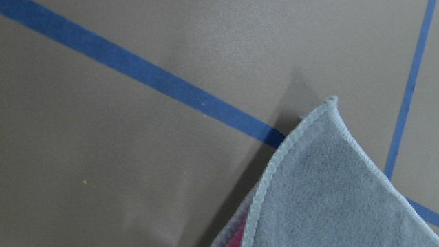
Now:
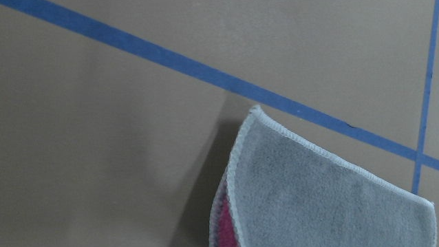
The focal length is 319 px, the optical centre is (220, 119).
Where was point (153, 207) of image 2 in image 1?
out of view
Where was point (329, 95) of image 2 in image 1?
[260, 89]
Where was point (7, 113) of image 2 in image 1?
out of view
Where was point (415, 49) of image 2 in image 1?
[396, 51]
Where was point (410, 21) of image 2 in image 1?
[393, 14]
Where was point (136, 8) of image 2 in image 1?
out of view
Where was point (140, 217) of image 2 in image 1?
out of view
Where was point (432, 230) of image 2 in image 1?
out of view
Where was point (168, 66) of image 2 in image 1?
out of view
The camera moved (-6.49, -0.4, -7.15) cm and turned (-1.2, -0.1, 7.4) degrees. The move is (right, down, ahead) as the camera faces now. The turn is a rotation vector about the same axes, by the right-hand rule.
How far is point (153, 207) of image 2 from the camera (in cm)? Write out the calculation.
Same point in image 1: out of view, so can't triangulate
Estimated depth ≈ 18.0 cm
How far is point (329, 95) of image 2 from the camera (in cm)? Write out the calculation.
Same point in image 1: (260, 89)
Lens distortion: small
Without the rotation = (260, 89) rotated by (1.2, 0.1, -7.4) degrees = (256, 77)
Parallax in x = 256 - 329 = -73 px
Pixels from centre = 256 - 220 = 36 px
Depth = (focal length * move right - pixels from centre * move ahead) / parallax = (319 * (-6.49) - 36 * (-7.15)) / (-73) = (-2070.31 - (-257.4)) / (-73) = -1812.91 / (-73) = 24.8 cm
